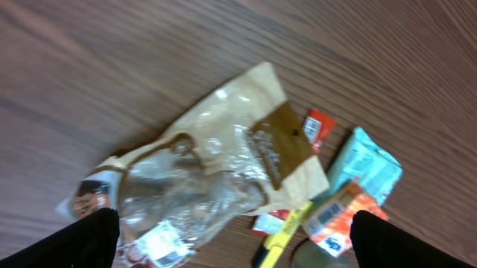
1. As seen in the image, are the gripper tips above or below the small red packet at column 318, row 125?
Below
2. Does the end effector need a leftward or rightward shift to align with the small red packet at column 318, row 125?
Right
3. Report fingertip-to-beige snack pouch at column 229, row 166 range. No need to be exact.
About 133 millimeters
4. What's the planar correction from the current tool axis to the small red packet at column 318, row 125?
86 millimeters to the right, 28 millimeters down
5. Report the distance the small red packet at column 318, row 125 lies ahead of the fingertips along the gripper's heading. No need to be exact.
About 166 millimeters
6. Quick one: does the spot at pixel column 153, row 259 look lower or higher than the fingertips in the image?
Lower
